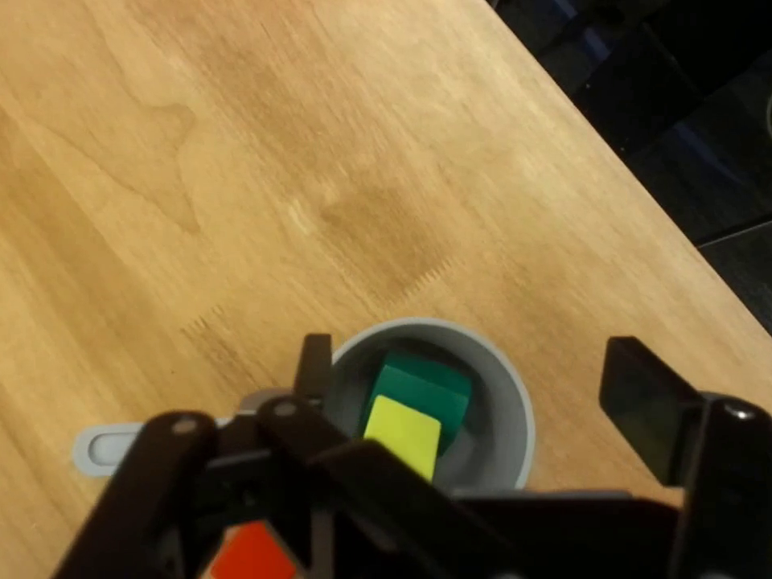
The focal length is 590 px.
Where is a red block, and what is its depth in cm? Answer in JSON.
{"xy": [252, 554], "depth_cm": 23.5}
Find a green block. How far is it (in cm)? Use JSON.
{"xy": [422, 391], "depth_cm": 23.5}
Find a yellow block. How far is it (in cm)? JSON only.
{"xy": [405, 431], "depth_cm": 22.4}
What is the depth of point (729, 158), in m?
1.060
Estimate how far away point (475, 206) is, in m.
0.289
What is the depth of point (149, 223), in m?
0.282
